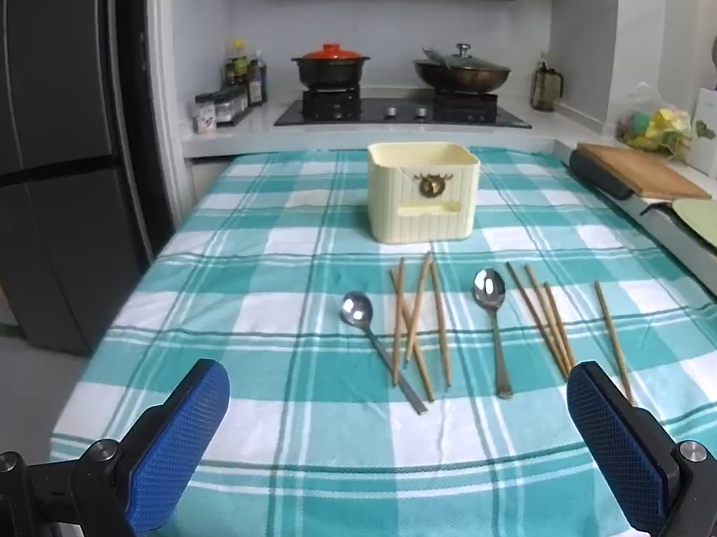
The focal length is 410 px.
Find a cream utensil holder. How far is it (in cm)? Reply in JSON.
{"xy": [422, 185], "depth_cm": 57.0}
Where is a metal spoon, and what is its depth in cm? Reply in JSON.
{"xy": [488, 289], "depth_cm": 48.9}
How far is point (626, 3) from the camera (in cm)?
90.6
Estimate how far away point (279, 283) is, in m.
0.514
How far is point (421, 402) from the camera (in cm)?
35.4
